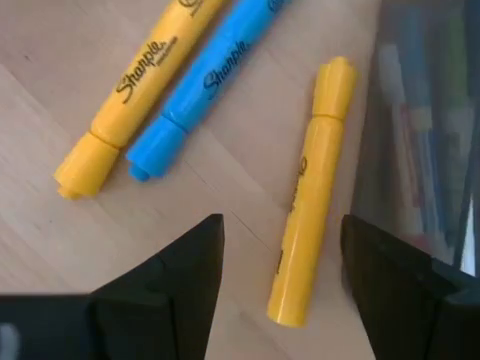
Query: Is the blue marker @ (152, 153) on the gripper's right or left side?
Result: left
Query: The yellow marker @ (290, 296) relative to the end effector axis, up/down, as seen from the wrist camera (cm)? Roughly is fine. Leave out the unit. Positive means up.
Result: -4
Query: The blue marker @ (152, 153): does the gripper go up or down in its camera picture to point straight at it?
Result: up
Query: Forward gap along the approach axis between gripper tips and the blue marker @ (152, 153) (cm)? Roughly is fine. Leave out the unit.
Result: 3
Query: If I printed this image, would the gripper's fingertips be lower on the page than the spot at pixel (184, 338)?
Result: no
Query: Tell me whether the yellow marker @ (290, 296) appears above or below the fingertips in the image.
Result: below
